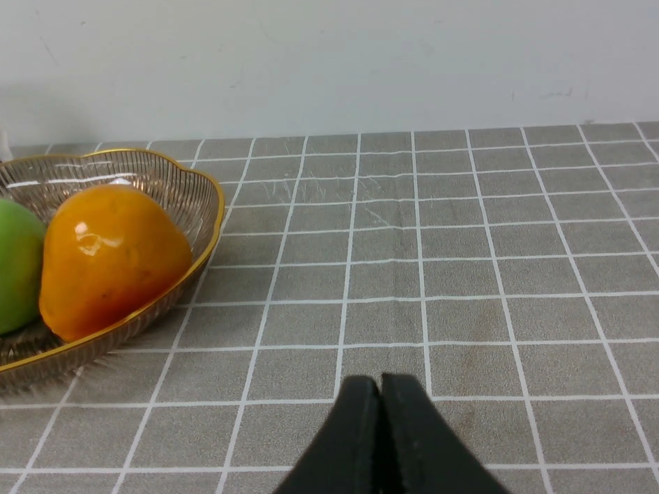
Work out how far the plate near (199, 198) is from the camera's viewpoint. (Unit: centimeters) From where the picture was taken, the plate near (199, 198) is about 44.3 centimeters away.
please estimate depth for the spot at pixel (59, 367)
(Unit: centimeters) In camera coordinates, the spot at pixel (59, 367) has a depth of 33.1 centimeters.
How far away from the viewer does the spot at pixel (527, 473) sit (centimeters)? The spot at pixel (527, 473) has a depth from the camera of 27.0 centimeters.
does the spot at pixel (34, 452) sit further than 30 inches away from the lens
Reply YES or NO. NO.
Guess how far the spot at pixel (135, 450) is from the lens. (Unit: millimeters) Along the camera's viewing axis, the spot at pixel (135, 450) is 301 millimeters out.
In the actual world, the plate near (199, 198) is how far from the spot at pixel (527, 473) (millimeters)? The spot at pixel (527, 473) lies at a distance from the plate near (199, 198) of about 279 millimeters.
